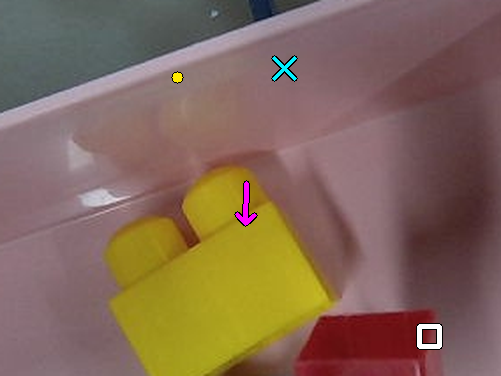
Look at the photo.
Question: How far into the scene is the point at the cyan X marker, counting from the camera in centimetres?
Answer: 21.8 centimeters

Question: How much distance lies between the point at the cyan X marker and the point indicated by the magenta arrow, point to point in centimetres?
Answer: 6.6 centimeters

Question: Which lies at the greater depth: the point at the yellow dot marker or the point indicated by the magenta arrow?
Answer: The point indicated by the magenta arrow

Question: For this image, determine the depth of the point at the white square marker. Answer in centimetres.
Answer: 18.0 centimeters

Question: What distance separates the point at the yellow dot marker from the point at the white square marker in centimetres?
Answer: 8.7 centimeters

